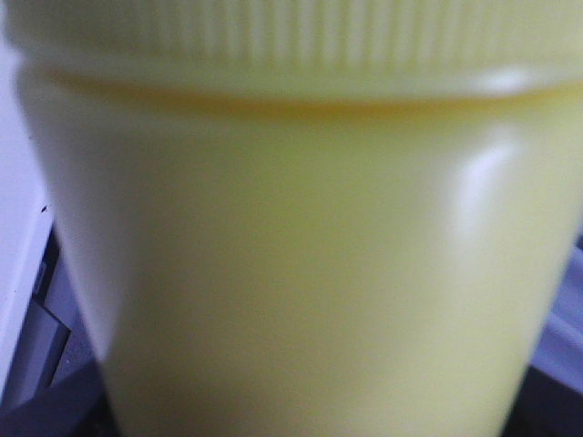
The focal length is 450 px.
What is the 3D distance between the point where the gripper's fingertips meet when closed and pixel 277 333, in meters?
0.059

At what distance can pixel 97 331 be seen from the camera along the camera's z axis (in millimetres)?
68

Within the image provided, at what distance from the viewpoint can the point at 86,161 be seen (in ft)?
0.231

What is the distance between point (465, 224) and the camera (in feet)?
0.238

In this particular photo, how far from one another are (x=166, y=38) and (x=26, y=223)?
0.336 meters

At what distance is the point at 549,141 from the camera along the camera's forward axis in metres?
0.070

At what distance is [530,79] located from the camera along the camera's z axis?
7.0cm

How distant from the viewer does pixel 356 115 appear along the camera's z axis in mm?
72

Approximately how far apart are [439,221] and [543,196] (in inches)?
0.71

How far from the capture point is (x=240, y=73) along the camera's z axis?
0.218 ft

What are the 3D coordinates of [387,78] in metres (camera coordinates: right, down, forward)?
(0.015, -0.020, 0.068)

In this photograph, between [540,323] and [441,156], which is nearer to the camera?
[441,156]

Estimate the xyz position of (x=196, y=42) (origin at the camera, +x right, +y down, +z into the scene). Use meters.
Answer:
(-0.013, -0.022, 0.061)

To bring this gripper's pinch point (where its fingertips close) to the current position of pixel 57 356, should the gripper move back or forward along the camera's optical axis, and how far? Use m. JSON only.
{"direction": "forward", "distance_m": 0.289}

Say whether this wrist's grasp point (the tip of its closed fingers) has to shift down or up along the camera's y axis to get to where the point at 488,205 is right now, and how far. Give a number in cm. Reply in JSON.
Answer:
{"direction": "up", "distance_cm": 3.2}

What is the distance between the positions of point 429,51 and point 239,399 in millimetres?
55

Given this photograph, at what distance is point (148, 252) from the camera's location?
0.061 m

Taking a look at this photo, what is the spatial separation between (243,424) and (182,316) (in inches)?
0.67

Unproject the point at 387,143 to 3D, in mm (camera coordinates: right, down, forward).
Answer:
(15, -10, 69)

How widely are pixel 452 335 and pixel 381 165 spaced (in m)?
0.028

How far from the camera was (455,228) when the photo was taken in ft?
0.236

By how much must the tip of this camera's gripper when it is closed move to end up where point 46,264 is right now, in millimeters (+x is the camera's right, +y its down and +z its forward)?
(-211, 16, 272)

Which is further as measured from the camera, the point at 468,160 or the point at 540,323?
the point at 540,323

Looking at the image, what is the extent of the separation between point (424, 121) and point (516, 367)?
3.7 centimetres
